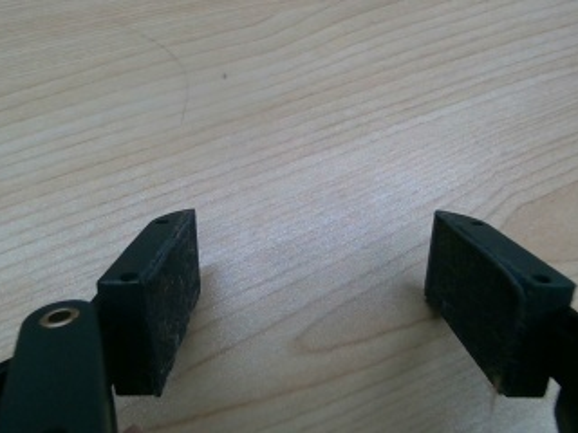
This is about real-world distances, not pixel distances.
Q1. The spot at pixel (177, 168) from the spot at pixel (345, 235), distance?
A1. The distance is about 7.0 cm.

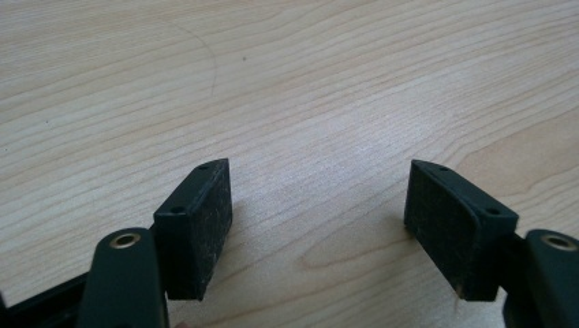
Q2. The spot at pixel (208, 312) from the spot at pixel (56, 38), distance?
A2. The distance is about 17.0 cm.

